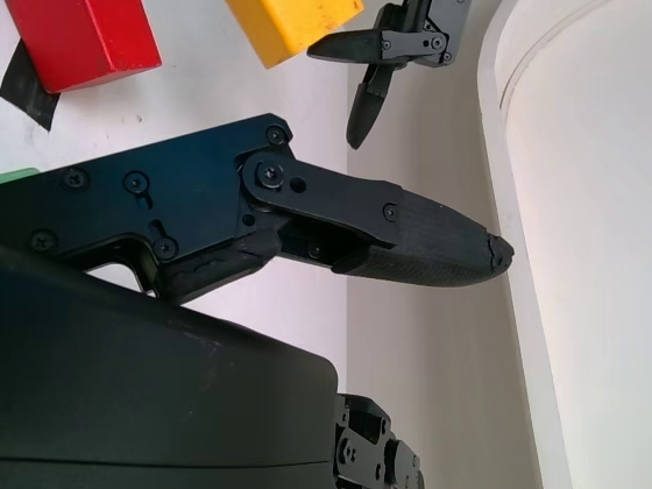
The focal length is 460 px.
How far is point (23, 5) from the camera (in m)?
0.222
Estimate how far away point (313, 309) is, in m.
0.605
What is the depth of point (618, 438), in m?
0.588
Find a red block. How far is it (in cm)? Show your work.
Position in the image: (78, 15)
Edge pixels: (25, 45), (141, 5)
Apparent size = √((141 - 25)² + (45 - 5)²) = 123 px
True size ≈ 6.2 cm
Distance from the camera = focal length × true size / apparent size = 460 × 6.2 / 123 = 23.2 cm
